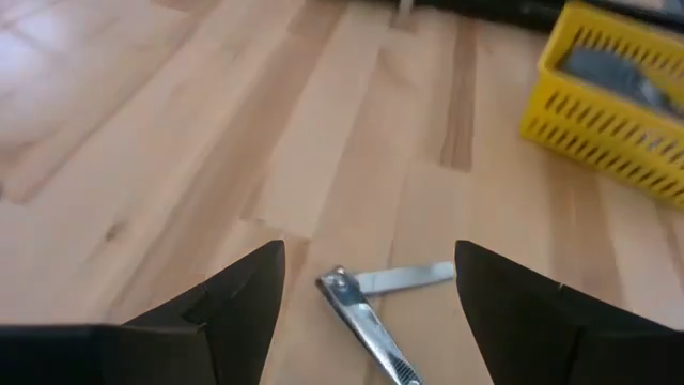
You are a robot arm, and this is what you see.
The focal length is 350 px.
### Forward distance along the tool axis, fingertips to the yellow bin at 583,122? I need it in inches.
5.3 in more.

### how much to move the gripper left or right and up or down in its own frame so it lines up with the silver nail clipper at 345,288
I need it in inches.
It's 0.4 in left and 1.9 in down.

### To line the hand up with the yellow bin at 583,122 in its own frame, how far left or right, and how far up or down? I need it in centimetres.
The gripper should go 14.8 cm right and 2.4 cm up.

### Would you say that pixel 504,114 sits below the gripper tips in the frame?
No.

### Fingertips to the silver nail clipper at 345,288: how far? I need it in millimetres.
Close to 71 mm.

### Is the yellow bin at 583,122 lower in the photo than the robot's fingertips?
No.

